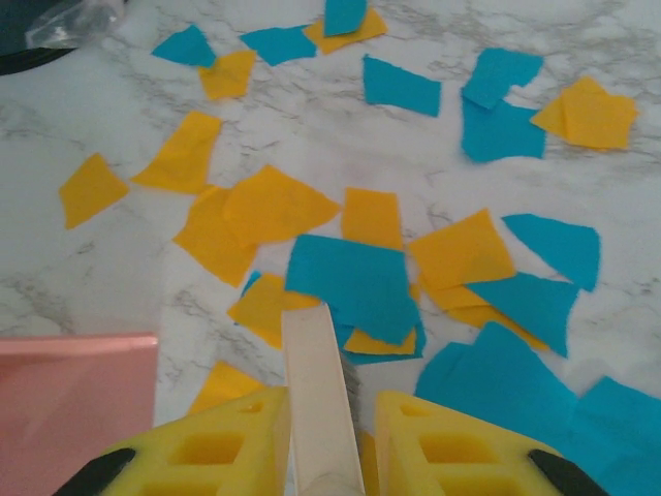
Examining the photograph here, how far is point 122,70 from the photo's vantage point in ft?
1.168

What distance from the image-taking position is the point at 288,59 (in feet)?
1.138

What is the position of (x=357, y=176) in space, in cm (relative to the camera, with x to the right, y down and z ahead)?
(2.0, -5.5, 29.7)

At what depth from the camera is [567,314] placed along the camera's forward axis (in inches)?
9.73

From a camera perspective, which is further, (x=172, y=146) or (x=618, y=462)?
(x=172, y=146)

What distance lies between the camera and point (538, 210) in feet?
0.908

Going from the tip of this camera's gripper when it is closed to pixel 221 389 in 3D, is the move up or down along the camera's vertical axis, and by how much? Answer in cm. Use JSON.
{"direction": "down", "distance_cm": 4.7}

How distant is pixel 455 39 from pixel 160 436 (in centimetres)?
37.2

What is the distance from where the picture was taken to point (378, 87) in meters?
0.328

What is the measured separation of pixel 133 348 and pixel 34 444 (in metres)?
0.075

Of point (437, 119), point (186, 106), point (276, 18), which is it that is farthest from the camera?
point (276, 18)

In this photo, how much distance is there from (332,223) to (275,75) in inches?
5.84

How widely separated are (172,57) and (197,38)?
1.14 inches

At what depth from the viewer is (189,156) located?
0.314 meters

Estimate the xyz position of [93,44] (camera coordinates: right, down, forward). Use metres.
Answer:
(-0.219, -0.191, 0.372)

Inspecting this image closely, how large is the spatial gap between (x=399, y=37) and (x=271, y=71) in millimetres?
114

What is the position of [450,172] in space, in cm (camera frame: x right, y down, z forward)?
(8.7, -5.7, 29.3)

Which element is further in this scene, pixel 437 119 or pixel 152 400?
pixel 437 119

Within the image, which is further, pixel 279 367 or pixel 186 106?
pixel 186 106

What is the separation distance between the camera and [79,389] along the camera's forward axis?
0.820 feet

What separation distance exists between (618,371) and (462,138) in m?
0.182

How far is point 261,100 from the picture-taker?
0.331 metres

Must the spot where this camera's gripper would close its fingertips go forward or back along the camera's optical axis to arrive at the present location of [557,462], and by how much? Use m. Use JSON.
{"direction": "back", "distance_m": 0.033}

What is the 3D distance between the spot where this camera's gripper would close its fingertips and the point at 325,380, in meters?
0.059

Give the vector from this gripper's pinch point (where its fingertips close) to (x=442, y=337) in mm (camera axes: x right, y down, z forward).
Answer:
(68, 17, 155)

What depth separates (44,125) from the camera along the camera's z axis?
0.338m

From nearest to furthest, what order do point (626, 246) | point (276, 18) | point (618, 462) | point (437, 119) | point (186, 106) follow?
point (618, 462) < point (626, 246) < point (437, 119) < point (186, 106) < point (276, 18)
